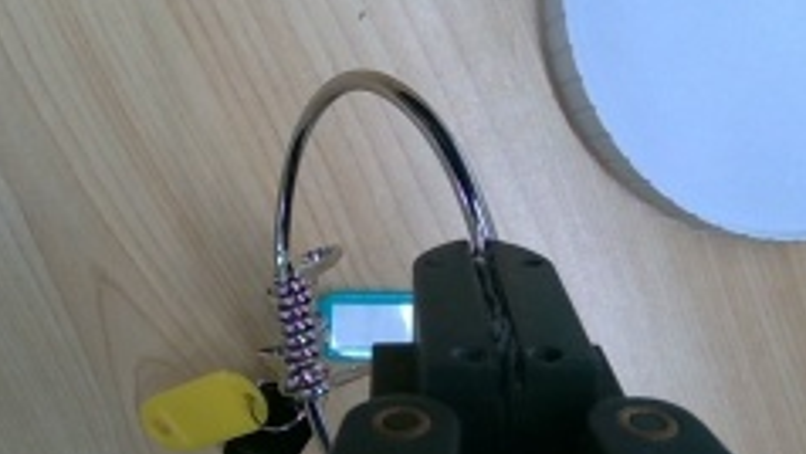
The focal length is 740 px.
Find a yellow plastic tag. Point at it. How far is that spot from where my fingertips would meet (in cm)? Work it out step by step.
Where the fingertips would meet: at (472, 317), depth ≈ 11.2 cm
Yellow plastic tag: at (204, 415), depth ≈ 21.6 cm
Forward = object depth − fingertip depth = 21.6 − 11.2 = 10.4 cm
Right of the fingertips ≈ -7.0 cm
Down from the fingertips ≈ 3.6 cm
Total distance = √(forward² + right² + down²) = √(10.4² + (-7.0)² + 3.6²) = 13.0 cm
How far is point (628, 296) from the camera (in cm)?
25.5
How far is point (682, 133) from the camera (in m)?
0.238
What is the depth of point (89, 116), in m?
0.219
